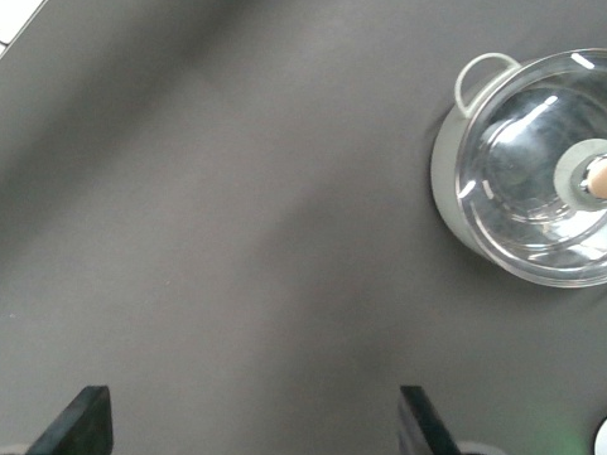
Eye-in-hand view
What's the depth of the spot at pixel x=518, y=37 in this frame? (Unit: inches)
around 23.9 inches
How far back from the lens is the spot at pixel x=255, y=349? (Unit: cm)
around 68.6 centimetres
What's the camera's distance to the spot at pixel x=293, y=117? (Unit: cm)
around 63.1 centimetres
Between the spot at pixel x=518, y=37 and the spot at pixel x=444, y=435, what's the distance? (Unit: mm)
around 606 millimetres
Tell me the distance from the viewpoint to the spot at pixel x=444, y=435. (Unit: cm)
around 12.0 centimetres
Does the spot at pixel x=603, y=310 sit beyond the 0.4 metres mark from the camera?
yes
